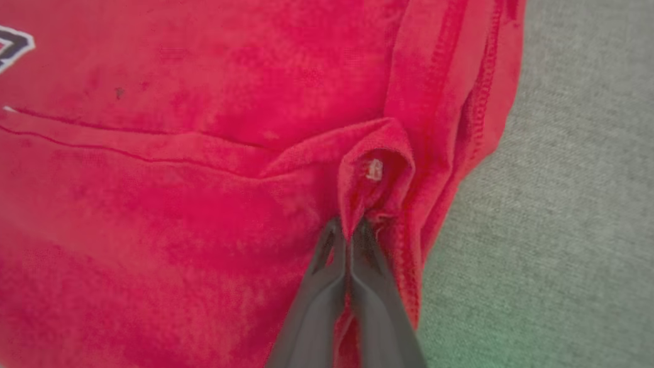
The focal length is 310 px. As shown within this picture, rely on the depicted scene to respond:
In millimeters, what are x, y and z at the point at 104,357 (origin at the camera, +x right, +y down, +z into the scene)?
(-75, 58, 108)

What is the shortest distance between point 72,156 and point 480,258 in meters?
0.153

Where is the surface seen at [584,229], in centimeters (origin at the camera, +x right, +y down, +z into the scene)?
(8.3, 1.5, 9.6)

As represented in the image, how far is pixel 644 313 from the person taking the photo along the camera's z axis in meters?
0.089

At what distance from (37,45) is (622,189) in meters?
0.236

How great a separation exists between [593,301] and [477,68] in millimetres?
82

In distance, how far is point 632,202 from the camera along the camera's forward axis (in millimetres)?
95

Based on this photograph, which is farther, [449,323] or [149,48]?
[149,48]

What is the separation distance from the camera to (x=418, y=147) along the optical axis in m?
0.095

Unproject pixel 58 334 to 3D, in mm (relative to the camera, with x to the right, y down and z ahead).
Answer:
(-94, 53, 112)

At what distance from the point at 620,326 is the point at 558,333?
20 mm

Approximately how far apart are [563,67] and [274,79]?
10.6 centimetres

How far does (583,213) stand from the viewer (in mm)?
96

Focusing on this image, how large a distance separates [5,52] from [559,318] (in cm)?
24.2

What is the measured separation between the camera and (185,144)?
4.49 inches

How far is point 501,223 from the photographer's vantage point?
99mm

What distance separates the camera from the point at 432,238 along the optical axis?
98 millimetres

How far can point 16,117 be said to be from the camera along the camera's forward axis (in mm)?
130

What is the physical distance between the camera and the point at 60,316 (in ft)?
0.371

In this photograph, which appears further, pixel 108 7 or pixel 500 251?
pixel 108 7
